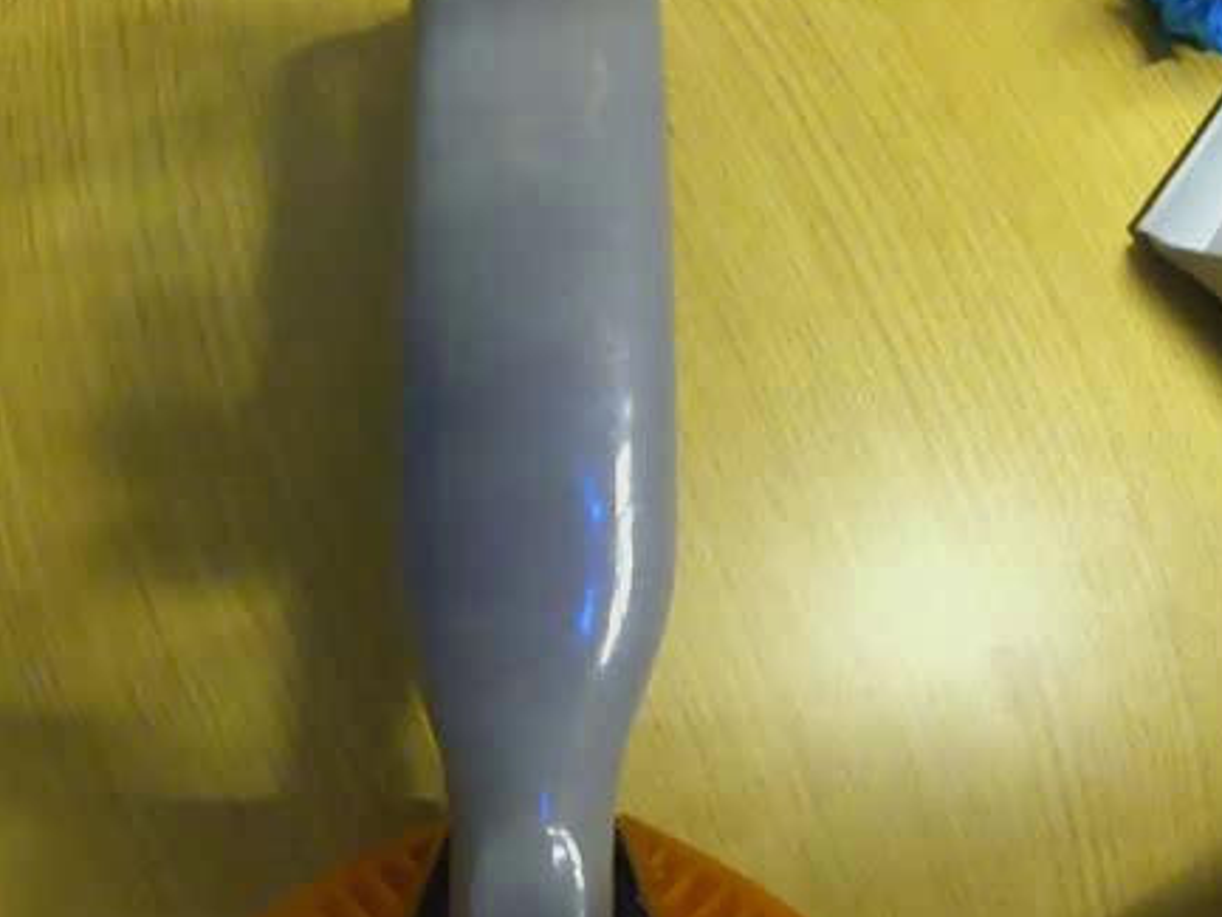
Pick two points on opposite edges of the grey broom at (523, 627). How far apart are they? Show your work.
Physical size ≈ 2.7 cm
Endpoints: (413, 627), (661, 627)
Apparent size = 661 - 413 = 248 px
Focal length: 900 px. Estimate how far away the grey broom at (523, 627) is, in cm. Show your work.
Depth = focal length * physical size / apparent size = 900 * 2.7 / 248 = 9.8 cm
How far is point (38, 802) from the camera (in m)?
0.149
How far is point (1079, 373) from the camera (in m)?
0.179
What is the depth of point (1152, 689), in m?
0.174
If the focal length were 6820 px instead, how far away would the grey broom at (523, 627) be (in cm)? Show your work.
Depth = focal length * physical size / apparent size = 6820 * 2.7 / 248 = 74.2 cm
